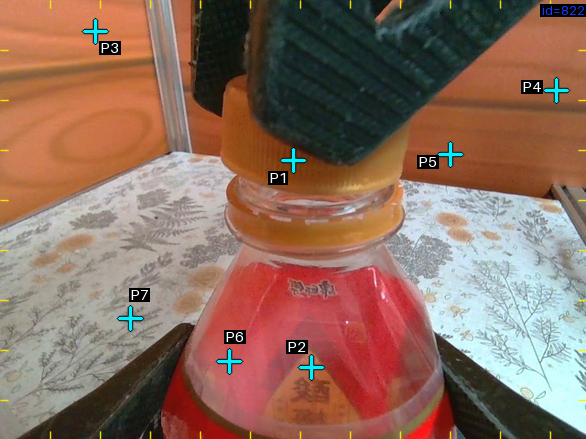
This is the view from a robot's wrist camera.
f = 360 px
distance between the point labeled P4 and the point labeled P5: 16.8 centimetres
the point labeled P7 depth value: 32.3 centimetres
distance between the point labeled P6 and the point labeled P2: 1.7 centimetres
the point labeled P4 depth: 52.1 centimetres
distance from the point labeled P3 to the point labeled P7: 53.0 centimetres
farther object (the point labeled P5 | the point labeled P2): The point labeled P5
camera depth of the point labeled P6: 7.2 centimetres
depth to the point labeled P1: 6.3 centimetres
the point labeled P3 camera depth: 60.1 centimetres
